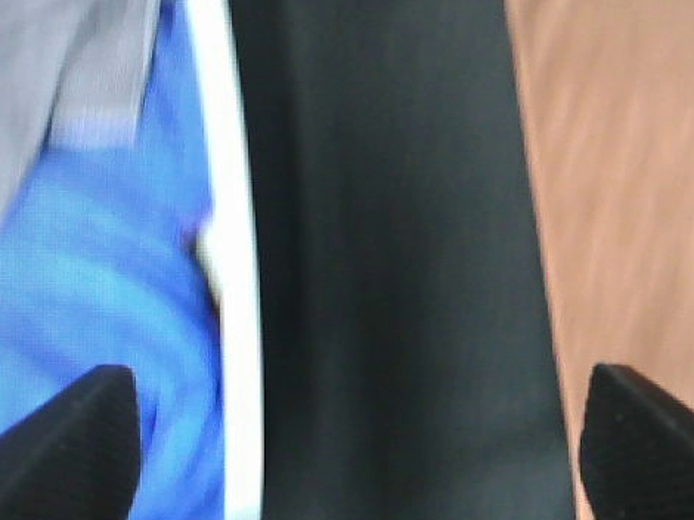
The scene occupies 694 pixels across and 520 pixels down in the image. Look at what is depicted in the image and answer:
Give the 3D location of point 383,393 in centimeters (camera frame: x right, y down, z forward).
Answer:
(2.0, 7.3, 40.0)

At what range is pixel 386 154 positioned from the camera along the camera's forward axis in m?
0.404

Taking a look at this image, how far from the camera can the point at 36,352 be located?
313mm

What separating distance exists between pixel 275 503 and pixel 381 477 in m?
0.058

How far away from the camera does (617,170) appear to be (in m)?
0.408

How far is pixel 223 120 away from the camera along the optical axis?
34.7 centimetres

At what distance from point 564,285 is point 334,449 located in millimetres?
155

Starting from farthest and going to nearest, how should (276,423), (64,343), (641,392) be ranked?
(276,423), (64,343), (641,392)

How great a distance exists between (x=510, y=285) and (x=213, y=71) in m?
0.196

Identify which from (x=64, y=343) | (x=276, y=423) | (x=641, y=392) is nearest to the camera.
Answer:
(x=641, y=392)

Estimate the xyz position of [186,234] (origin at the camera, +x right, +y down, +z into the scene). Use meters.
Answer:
(-0.077, -0.013, 0.351)

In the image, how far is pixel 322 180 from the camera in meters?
0.402

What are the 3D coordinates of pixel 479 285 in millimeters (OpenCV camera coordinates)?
(73, 14, 404)

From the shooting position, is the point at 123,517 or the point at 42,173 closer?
the point at 123,517

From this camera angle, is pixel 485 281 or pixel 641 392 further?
pixel 485 281

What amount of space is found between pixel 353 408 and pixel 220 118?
17.0 centimetres

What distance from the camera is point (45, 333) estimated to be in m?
0.317

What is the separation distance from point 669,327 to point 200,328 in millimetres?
256

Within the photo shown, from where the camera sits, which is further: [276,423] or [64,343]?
[276,423]

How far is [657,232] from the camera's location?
1.334ft

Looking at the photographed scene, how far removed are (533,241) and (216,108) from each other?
0.188 m

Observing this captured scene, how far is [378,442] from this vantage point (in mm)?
400

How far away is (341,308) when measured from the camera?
0.401 m
